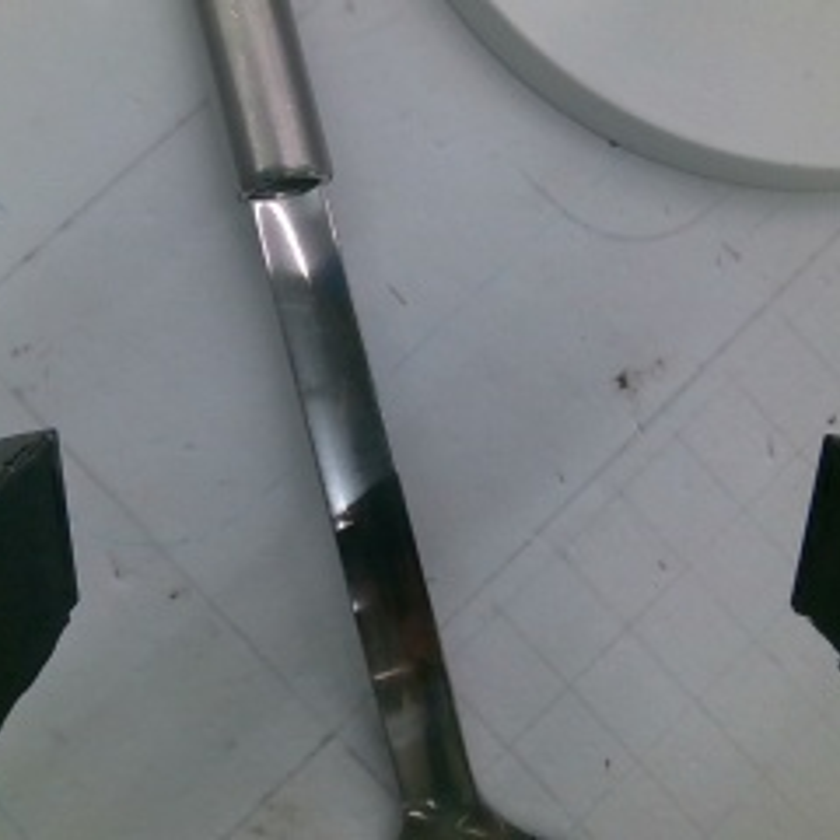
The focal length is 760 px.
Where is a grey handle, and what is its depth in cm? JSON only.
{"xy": [281, 159], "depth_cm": 16.8}
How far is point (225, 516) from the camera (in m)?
0.17
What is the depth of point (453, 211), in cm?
18.0
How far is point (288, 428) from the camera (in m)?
0.18
